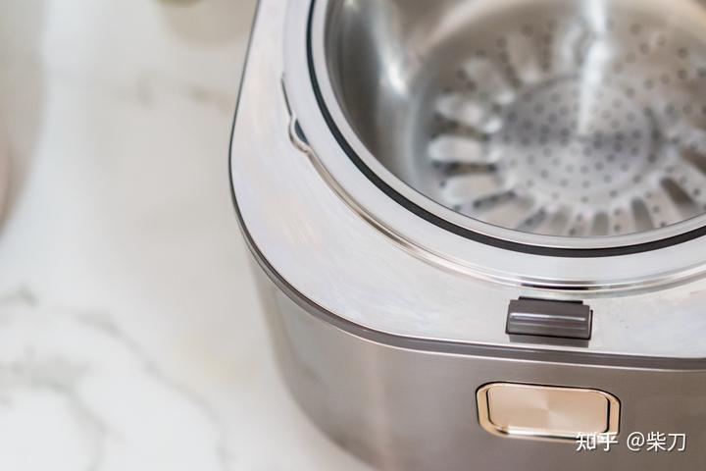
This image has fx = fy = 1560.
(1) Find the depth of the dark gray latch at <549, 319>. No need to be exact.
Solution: About 62 cm
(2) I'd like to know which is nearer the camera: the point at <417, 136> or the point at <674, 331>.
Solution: The point at <674, 331>
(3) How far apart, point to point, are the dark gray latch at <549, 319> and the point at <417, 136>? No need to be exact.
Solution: About 22 cm
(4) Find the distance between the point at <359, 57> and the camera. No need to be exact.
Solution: About 78 cm
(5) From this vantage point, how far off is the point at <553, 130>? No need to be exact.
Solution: About 83 cm
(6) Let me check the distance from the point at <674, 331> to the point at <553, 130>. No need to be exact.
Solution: About 24 cm
